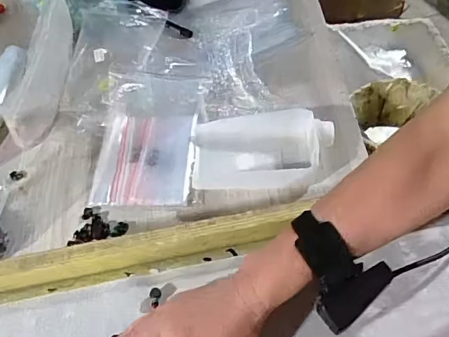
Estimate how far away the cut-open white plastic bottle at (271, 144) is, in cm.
62.1
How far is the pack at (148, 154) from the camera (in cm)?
64.4
